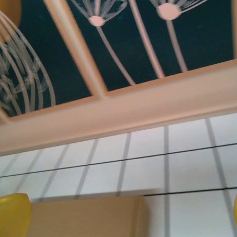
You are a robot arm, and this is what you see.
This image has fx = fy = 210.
- Can you tell me the distance from the gripper's fingers to the box at (x=85, y=225)?
- Something like 278 millimeters.
